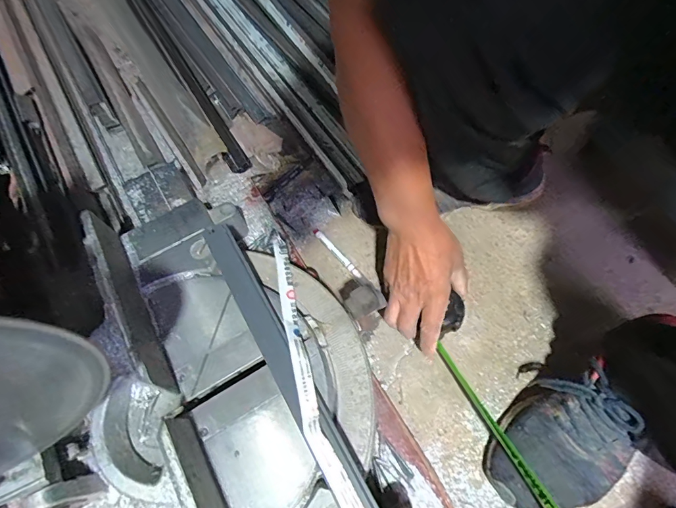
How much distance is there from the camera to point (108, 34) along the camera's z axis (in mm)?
832

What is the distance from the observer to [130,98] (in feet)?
2.38

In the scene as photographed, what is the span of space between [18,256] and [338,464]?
1.738ft

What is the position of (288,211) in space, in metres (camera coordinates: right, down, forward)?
(-0.080, -0.068, 0.653)

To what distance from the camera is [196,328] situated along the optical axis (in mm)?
455

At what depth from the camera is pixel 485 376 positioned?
0.52 metres

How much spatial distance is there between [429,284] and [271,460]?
9.66 inches

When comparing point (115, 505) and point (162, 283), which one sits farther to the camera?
point (162, 283)

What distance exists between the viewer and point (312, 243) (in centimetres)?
62.7

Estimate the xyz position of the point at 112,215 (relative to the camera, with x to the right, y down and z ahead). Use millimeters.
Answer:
(-343, -58, 616)

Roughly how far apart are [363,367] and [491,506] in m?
0.21

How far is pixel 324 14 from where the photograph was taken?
981 millimetres

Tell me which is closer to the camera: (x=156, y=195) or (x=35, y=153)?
(x=156, y=195)

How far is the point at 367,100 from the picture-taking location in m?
0.35

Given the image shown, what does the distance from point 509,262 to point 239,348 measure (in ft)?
1.32

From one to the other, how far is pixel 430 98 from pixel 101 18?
883mm

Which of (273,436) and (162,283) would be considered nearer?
(273,436)

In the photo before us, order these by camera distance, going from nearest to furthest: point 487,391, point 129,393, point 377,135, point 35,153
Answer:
point 377,135 < point 129,393 < point 487,391 < point 35,153

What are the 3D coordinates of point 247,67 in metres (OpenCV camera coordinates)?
(-0.174, -0.359, 0.782)

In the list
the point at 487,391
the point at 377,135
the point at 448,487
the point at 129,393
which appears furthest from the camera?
the point at 487,391

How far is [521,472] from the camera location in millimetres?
424

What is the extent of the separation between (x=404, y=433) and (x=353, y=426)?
0.262 feet

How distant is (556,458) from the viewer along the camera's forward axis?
1.406ft
